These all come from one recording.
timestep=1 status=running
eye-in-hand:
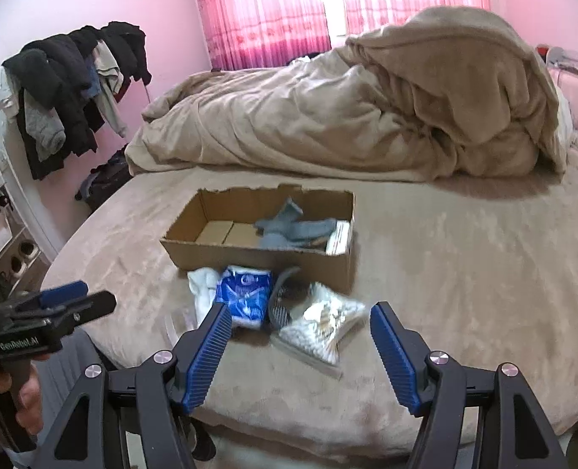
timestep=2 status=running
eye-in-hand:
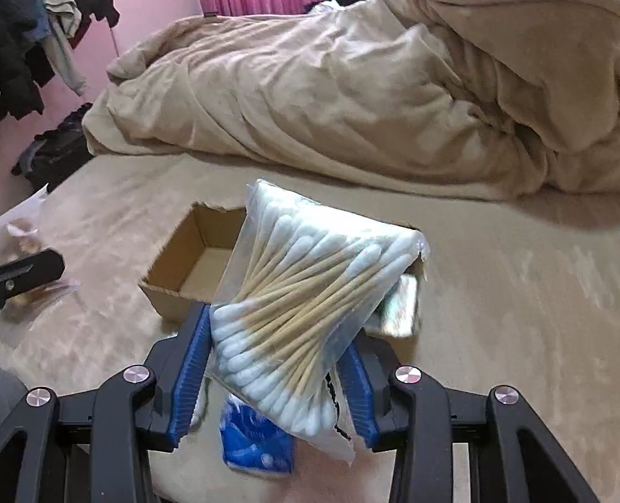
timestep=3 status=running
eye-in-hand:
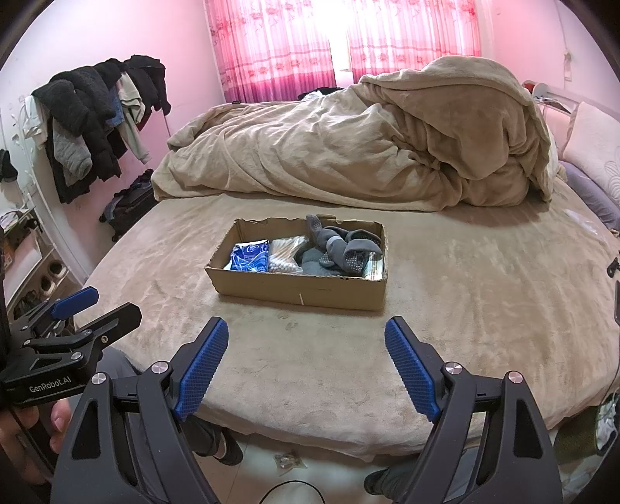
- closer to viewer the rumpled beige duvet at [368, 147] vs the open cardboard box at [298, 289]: open cardboard box
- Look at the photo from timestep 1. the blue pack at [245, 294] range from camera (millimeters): 276
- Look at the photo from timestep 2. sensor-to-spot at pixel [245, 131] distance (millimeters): 536
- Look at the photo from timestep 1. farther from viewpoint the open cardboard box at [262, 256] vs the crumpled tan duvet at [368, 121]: crumpled tan duvet
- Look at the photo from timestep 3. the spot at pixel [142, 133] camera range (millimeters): 1383
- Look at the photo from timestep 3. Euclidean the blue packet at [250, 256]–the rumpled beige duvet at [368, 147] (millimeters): 328
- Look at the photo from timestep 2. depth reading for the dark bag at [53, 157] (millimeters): 1174
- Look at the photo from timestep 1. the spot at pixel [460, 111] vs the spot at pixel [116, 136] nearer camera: spot at pixel [460, 111]
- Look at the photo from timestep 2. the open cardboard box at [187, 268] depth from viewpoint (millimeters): 375
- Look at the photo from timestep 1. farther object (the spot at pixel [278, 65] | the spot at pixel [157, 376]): spot at pixel [278, 65]
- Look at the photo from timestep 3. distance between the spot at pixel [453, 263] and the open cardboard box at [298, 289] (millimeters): 278
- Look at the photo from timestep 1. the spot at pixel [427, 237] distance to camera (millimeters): 355
